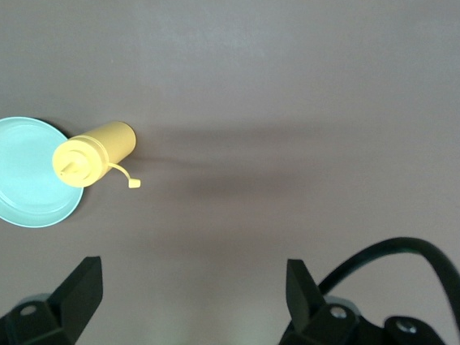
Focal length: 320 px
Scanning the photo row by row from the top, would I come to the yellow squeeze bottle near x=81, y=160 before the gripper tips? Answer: Yes.
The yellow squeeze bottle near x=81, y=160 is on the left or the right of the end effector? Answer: Left.
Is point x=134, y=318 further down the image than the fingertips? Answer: Yes.
